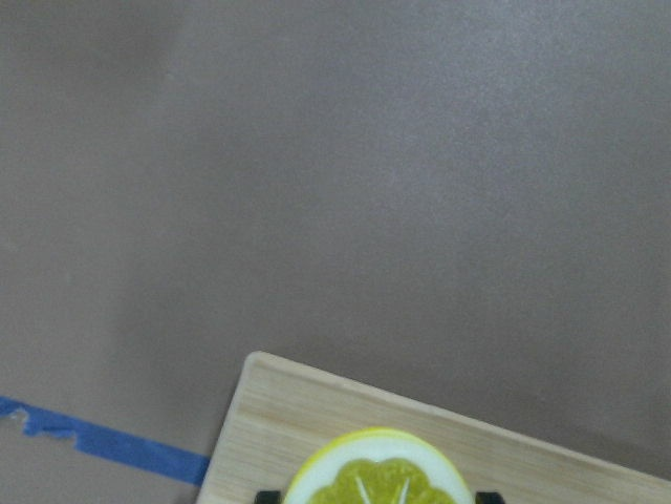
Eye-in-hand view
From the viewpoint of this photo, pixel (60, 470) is 17 cm away.
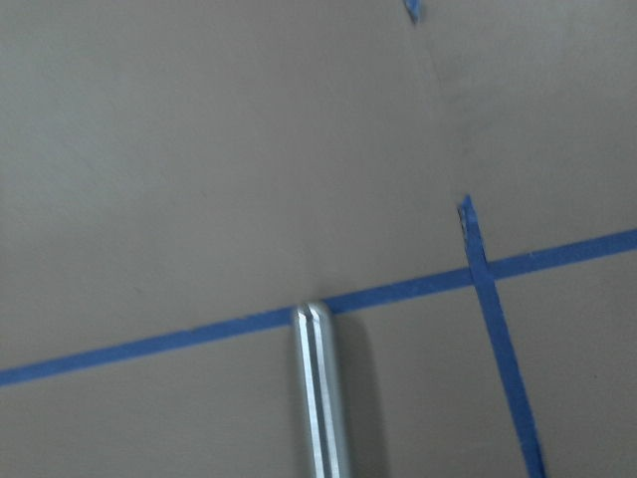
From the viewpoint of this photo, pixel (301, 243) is 29 cm away.
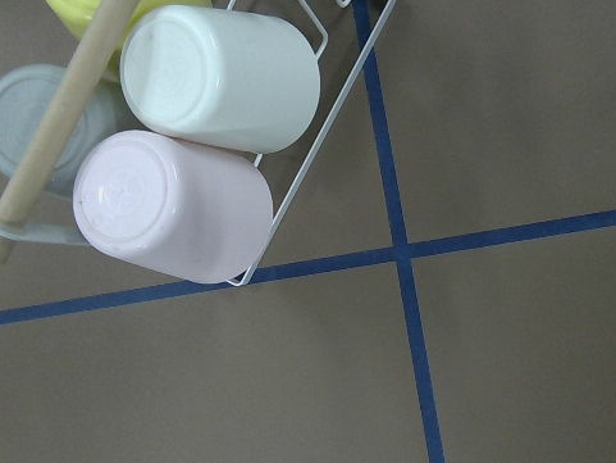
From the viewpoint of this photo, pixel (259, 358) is 41 cm away.
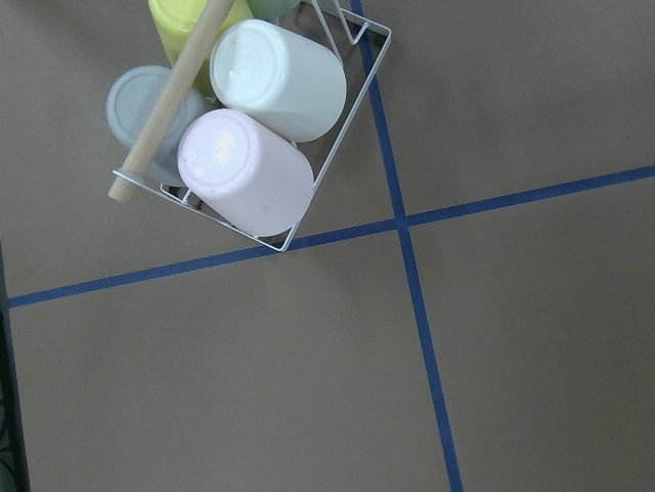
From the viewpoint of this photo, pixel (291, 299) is 44 cm away.
